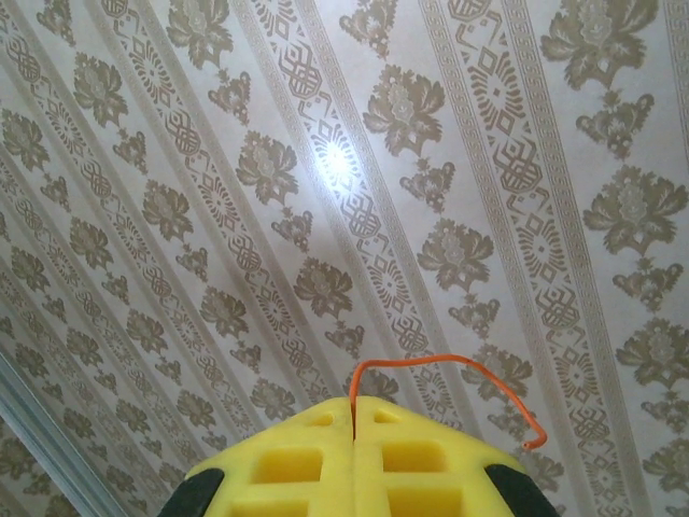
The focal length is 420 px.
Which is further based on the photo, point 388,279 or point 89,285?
point 89,285

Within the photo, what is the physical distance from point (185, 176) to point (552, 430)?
1.512 ft

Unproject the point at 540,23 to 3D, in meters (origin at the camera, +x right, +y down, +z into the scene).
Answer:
(0.134, -0.163, 0.289)

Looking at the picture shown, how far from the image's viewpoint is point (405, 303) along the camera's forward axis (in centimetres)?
41.9

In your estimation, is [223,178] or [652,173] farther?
[223,178]

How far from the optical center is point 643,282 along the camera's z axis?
0.34 meters

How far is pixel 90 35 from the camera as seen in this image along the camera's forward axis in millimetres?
399

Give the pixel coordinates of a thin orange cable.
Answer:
(441, 358)

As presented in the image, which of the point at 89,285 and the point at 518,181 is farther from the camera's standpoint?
the point at 89,285

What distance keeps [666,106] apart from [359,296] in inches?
11.51

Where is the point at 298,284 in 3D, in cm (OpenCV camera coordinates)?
(-5.2, 2.8, 45.0)

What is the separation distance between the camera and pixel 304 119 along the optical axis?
1.215ft

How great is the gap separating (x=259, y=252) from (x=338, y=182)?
0.401 ft

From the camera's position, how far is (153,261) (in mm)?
502

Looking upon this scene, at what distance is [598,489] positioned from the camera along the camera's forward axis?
441mm

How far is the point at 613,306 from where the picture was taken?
1.168 ft

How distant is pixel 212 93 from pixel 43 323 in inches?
19.06

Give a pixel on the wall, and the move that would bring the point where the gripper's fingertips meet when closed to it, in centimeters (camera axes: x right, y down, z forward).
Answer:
(323,162), offset (-2.3, -12.3, 28.9)

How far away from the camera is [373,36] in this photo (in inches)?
12.79
